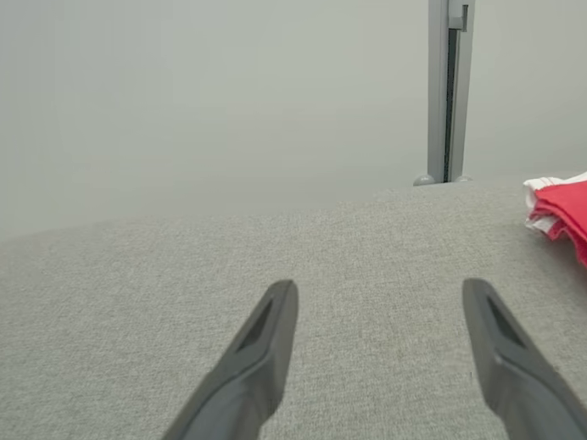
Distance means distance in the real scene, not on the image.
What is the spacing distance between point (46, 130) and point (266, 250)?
1.968 feet

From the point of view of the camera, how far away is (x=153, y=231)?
16.38 inches

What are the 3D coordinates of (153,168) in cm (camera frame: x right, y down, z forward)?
(-23.3, -8.6, 79.2)

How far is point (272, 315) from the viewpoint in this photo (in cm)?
9.0

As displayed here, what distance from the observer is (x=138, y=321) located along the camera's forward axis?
0.932 ft

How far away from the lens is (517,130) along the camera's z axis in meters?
0.68

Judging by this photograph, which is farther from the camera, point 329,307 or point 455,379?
point 329,307

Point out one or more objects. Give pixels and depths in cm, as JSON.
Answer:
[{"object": "grey post", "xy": [448, 57], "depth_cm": 65.3}, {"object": "pale wall", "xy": [103, 66], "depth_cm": 71.7}]

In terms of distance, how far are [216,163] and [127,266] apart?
43.7 centimetres

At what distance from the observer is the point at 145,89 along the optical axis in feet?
2.38

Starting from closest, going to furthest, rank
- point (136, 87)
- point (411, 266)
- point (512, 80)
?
1. point (411, 266)
2. point (512, 80)
3. point (136, 87)

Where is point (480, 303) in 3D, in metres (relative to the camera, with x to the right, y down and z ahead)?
(0.042, 0.019, 0.088)

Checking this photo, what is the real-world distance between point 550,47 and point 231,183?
0.58 meters

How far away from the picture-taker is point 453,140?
706 millimetres

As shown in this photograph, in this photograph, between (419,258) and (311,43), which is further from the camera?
(311,43)

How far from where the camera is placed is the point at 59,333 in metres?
0.29

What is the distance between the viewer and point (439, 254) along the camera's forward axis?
286mm

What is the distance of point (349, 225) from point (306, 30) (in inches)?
16.44
